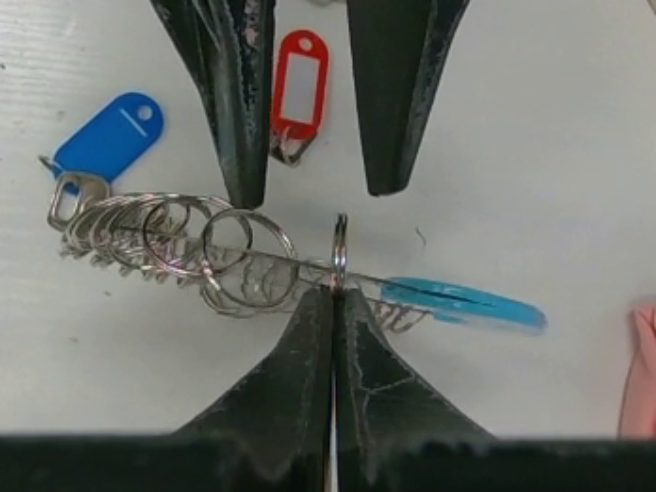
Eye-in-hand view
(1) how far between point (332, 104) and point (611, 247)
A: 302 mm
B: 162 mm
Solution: B
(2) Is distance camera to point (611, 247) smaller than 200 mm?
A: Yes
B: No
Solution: B
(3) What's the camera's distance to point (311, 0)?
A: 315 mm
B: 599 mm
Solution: A
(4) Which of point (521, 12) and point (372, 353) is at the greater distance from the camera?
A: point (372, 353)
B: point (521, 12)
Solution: B
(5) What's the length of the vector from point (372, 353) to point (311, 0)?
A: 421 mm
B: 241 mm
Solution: B
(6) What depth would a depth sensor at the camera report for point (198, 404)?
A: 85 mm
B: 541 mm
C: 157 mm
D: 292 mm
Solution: D
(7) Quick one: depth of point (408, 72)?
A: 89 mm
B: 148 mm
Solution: B
